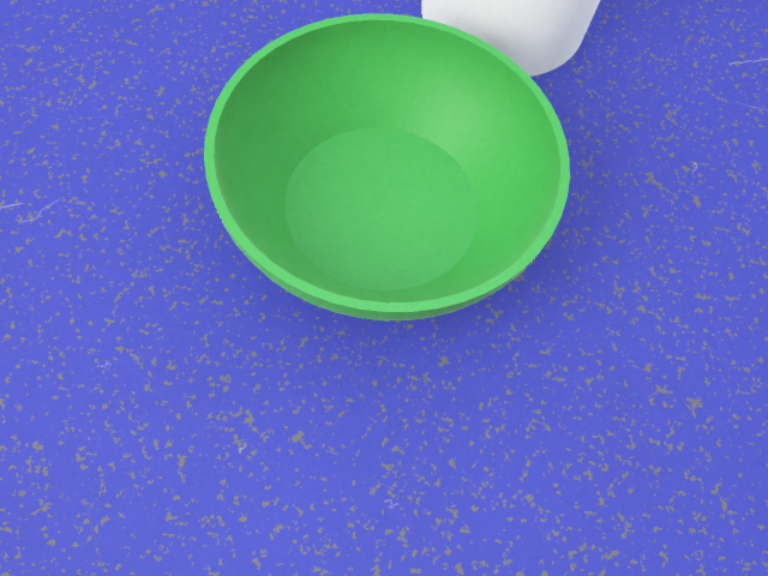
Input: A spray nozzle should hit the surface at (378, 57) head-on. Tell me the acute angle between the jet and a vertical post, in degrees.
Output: ~61°
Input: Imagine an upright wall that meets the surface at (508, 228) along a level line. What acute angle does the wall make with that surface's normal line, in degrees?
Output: ~48°
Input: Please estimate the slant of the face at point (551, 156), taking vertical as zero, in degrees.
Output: ~12°
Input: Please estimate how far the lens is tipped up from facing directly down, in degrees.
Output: ~28°
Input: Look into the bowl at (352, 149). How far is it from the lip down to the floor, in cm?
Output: ~4.1 cm
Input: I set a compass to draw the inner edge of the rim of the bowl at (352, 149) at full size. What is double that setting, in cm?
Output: ~13.9 cm
